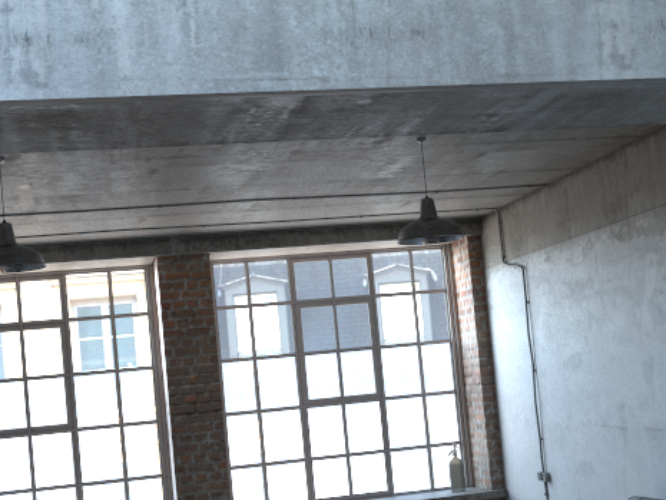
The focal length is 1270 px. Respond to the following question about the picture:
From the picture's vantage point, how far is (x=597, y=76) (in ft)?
19.0

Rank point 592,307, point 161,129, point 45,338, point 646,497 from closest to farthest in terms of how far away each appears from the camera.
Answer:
point 161,129, point 646,497, point 592,307, point 45,338

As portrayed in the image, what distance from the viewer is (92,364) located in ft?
46.5

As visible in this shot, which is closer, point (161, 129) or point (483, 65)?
point (483, 65)

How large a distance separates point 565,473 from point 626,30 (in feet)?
23.4

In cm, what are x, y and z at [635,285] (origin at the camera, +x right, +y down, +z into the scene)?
(248, 29, 1028)

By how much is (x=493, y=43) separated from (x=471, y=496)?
353 inches

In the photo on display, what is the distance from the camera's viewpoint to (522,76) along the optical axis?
18.7 feet

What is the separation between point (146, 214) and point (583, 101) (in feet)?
21.0

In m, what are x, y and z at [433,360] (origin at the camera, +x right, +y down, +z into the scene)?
(1.18, 1.30, 14.87)

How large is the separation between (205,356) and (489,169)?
13.7 ft

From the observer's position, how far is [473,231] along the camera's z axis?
1423cm

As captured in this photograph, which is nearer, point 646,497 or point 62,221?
point 646,497

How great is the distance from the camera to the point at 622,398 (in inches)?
420

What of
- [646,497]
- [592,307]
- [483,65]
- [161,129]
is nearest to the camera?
[483,65]

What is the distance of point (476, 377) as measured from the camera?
14.3m

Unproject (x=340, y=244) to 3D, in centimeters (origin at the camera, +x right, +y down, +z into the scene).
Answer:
(8, -6, 1398)

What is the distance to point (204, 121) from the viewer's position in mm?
5969

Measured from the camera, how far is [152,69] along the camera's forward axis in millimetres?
5413

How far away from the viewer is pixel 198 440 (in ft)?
44.3

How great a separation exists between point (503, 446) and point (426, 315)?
1.87m

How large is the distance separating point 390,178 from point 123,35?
5.79m
